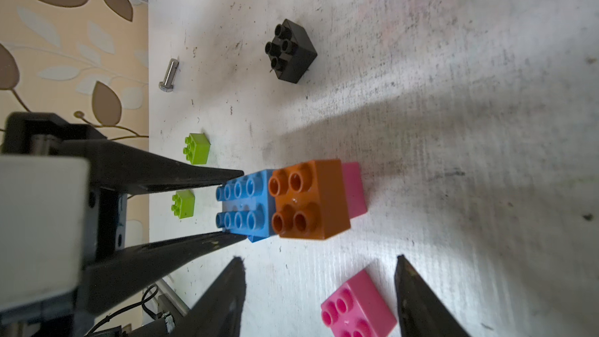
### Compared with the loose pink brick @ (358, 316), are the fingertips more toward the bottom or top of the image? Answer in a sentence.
The fingertips are nearer the top of the image than the loose pink brick @ (358, 316).

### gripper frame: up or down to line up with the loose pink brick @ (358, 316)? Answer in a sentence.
In the end effector's frame, the vertical direction toward the loose pink brick @ (358, 316) is down.

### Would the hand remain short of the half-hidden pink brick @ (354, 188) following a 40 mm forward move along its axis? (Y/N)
Y

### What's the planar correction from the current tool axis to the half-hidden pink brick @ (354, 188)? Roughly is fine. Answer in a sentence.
In the wrist camera view, aligning the jaws with the half-hidden pink brick @ (354, 188) takes a move of 21 mm right and 2 mm up.

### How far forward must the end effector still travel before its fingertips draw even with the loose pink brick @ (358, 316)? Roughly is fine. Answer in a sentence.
The loose pink brick @ (358, 316) lies ahead of the gripper tips, along the gripper axis, by 9 mm.

